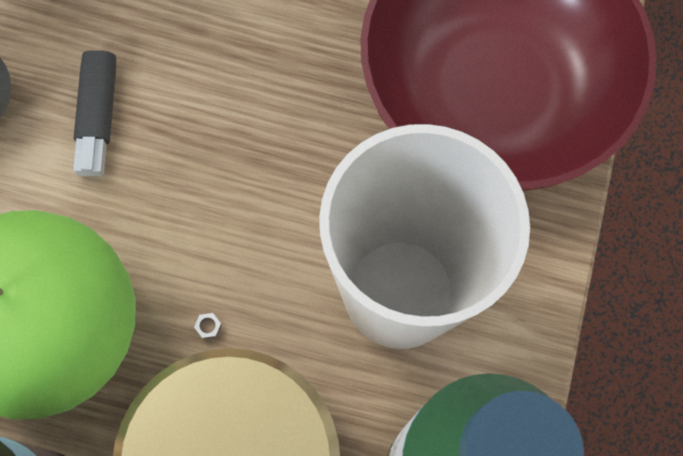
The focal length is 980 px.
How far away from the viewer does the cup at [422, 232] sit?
Approximately 40.4 cm.
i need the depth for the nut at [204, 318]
40.7 cm from the camera.
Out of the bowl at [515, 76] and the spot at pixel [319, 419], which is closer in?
The spot at pixel [319, 419], by the look of it.
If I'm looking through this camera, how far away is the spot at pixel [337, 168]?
32.3 cm or so.
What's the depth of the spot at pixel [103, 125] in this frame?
The spot at pixel [103, 125] sits about 42.4 cm away.
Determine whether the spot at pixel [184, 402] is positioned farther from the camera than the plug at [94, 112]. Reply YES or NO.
NO
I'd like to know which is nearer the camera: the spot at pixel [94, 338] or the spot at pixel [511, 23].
It's the spot at pixel [94, 338].
